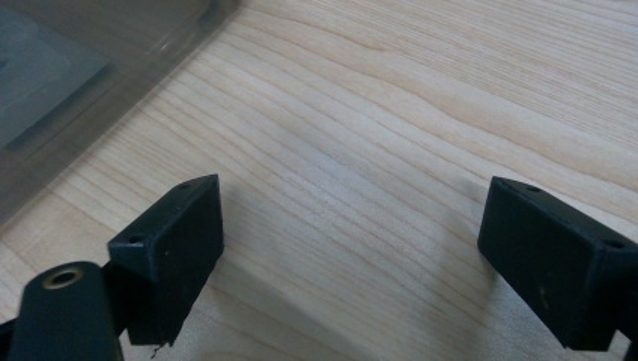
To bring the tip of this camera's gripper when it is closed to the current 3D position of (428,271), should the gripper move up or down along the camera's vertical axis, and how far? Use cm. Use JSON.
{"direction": "down", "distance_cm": 2.1}

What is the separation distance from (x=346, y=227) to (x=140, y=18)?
0.138 m

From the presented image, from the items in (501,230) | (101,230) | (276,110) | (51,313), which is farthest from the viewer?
(276,110)

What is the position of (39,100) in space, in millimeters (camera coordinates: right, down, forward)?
(-111, -32, 129)

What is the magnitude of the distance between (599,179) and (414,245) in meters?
0.070

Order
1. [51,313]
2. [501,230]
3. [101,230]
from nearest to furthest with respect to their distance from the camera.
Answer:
1. [51,313]
2. [501,230]
3. [101,230]

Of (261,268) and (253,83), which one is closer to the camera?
(261,268)

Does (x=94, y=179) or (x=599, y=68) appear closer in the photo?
(x=94, y=179)

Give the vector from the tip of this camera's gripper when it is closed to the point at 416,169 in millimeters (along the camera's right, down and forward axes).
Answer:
(25, -10, 1)

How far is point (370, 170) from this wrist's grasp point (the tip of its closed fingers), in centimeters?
1.4

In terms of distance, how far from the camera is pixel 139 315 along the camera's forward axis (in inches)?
2.43

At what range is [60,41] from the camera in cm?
14.5

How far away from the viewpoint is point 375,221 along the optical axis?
4.12 inches

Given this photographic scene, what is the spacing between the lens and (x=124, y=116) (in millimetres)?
125

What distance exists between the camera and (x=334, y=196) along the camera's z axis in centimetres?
10.9

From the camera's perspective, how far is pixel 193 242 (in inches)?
2.89

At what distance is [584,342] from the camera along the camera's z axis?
6.1 cm

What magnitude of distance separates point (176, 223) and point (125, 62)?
10.7cm

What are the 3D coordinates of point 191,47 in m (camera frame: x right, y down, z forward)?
(-0.056, -0.058, 0.143)

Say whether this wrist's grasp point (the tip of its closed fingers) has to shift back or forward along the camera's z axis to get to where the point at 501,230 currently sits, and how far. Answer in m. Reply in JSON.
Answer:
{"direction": "back", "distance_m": 0.032}

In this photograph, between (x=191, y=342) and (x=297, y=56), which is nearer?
(x=191, y=342)

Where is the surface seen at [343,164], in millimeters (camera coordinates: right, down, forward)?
(9, -5, 115)

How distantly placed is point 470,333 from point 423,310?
0.044 feet

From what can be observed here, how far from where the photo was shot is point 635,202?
10.7 cm

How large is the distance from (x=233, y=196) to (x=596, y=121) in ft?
0.449

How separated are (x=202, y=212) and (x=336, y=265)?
0.140 feet

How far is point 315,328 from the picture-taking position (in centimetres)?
9.0
